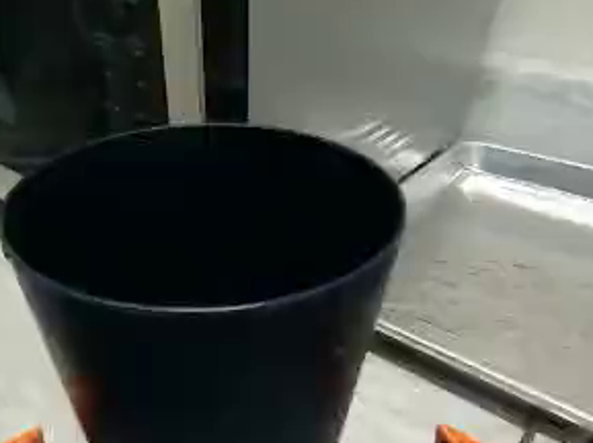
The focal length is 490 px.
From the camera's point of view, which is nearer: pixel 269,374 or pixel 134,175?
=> pixel 269,374
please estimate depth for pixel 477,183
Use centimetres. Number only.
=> 52.6
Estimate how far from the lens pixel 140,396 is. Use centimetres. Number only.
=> 8.6
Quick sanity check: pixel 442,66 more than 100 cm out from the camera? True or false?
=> False
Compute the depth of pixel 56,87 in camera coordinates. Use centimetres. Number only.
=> 27.5
